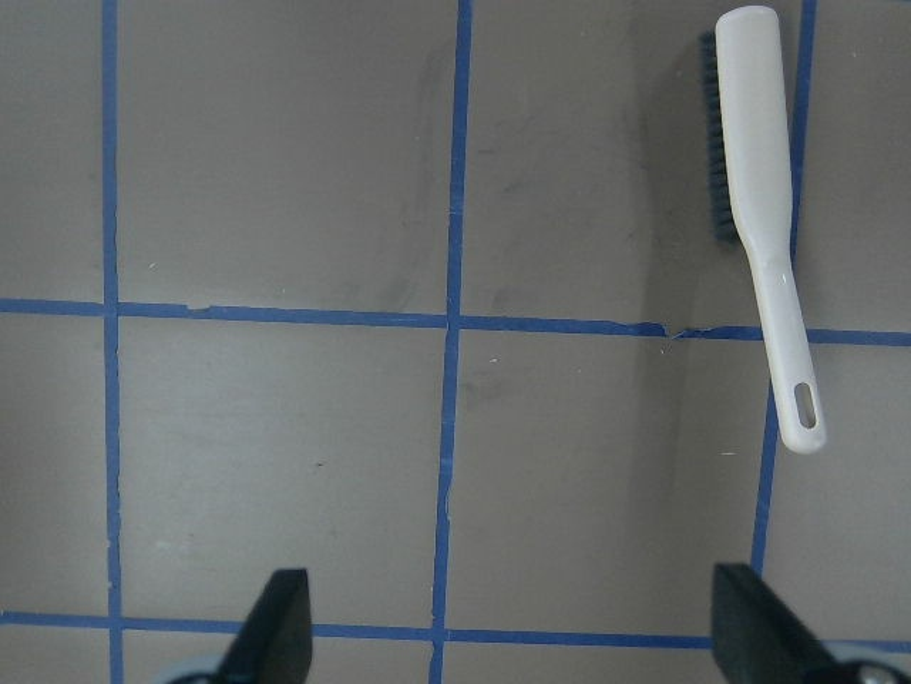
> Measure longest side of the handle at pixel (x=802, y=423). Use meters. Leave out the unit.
0.120
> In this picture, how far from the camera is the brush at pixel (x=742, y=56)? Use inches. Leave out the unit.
15.9
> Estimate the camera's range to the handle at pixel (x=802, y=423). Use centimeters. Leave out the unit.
40.2
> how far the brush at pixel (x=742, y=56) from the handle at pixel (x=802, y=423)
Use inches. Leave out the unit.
9.0
